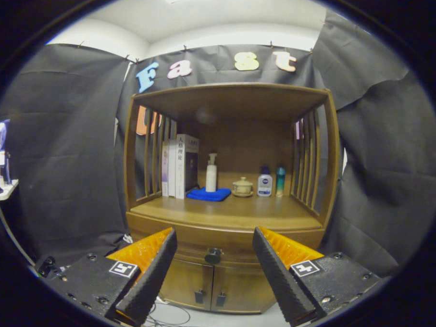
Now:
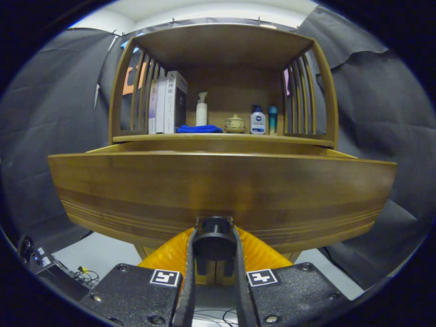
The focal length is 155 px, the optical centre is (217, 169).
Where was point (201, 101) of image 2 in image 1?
[211, 163]
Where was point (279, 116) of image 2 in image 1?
[286, 176]
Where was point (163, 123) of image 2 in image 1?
[174, 188]
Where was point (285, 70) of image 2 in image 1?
[296, 123]
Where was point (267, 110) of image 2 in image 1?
[275, 171]
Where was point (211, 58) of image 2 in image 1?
[220, 115]
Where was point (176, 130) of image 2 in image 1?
[186, 195]
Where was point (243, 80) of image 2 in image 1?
[253, 137]
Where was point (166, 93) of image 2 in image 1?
[176, 159]
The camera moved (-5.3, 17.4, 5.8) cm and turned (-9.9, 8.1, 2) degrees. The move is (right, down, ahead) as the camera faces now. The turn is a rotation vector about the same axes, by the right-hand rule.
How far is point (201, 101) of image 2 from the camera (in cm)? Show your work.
Match in image 1: (211, 163)
Lens distortion: too large to triangulate
Depth by eye ≈ 56.9 cm
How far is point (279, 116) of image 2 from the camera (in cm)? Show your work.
Match in image 1: (286, 176)
Lens distortion: too large to triangulate
Depth by eye ≈ 58.8 cm
